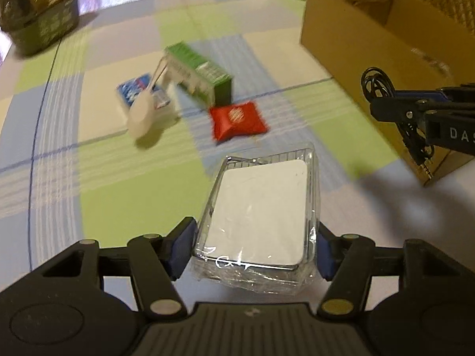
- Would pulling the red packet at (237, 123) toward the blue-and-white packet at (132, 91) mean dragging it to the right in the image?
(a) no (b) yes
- a
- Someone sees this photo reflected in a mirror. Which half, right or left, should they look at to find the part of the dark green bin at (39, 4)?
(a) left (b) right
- b
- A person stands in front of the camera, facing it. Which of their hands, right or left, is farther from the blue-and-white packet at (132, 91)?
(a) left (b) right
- a
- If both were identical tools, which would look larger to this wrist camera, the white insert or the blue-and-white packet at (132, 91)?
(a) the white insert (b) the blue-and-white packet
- a
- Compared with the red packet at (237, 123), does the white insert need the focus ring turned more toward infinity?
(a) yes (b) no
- b
